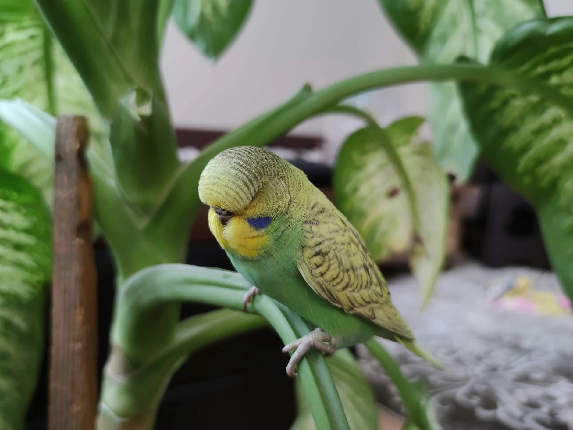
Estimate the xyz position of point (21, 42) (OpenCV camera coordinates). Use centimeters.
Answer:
(-26, -17, 41)

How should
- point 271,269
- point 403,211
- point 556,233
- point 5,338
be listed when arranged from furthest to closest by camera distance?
1. point 403,211
2. point 5,338
3. point 556,233
4. point 271,269

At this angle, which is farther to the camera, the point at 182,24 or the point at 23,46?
the point at 182,24

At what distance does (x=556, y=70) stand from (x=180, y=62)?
1817mm

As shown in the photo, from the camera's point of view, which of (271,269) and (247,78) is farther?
(247,78)

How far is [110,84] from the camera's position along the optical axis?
290mm

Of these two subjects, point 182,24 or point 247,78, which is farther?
point 247,78

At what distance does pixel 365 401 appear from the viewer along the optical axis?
0.40 metres

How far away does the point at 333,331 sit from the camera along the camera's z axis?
0.22 meters

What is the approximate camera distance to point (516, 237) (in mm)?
2141

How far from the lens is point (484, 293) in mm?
1780

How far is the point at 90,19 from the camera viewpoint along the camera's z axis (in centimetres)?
27

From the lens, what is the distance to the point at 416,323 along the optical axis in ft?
4.58

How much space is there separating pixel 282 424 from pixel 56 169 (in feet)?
2.22

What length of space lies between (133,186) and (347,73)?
2346mm

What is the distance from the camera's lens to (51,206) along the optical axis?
0.44 meters

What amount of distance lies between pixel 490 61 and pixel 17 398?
490mm

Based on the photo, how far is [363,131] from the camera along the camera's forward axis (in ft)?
1.67

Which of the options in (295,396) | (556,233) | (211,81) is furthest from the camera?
(211,81)

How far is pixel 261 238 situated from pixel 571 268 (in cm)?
23

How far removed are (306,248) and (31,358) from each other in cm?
31

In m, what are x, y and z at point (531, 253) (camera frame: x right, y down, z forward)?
(1.23, 0.19, 2.12)

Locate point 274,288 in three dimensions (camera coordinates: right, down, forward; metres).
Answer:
(-0.01, 0.04, 0.21)
